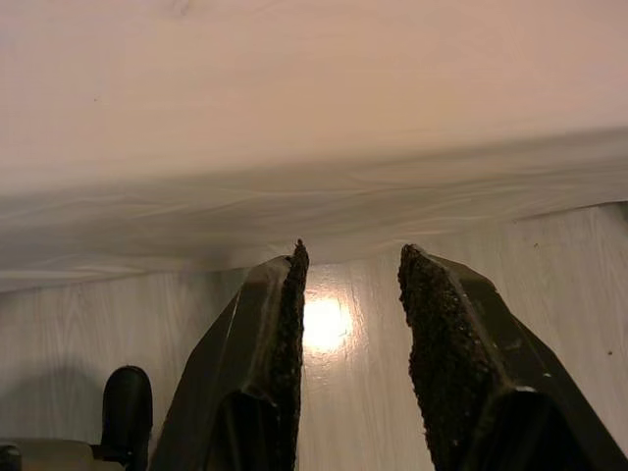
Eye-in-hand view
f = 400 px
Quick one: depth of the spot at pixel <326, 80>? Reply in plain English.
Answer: The distance between the lens and the spot at pixel <326, 80> is 10.4 inches.
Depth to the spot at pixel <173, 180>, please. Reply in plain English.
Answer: Measured from the camera, the spot at pixel <173, 180> is 10.3 inches away.
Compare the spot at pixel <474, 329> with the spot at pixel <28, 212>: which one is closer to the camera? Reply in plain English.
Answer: Looking at the spot at pixel <474, 329> and the spot at pixel <28, 212>, the camera sits closer to the spot at pixel <474, 329>.
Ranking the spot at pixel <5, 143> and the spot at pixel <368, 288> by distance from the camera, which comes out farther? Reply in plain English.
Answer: Between the spot at pixel <5, 143> and the spot at pixel <368, 288>, the one lying at greater depth is the spot at pixel <368, 288>.
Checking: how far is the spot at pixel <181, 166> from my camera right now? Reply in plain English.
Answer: The spot at pixel <181, 166> appears at a camera distance of 10.1 inches.
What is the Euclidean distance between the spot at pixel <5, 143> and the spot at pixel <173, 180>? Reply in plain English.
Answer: The segment joining the spot at pixel <5, 143> and the spot at pixel <173, 180> has a length of 3.8 inches.
